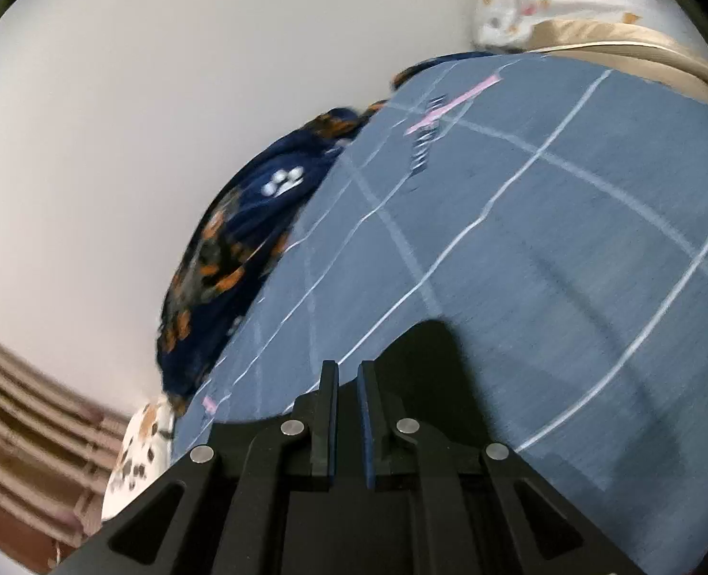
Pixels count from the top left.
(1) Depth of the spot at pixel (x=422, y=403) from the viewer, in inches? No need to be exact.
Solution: 6 inches
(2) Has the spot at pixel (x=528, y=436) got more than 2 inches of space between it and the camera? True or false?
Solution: true
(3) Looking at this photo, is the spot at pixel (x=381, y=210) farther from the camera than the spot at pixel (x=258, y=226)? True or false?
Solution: false
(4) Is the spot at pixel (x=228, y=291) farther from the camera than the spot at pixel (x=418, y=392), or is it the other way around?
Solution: the spot at pixel (x=228, y=291)
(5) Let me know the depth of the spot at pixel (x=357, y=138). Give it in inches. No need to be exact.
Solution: 18 inches
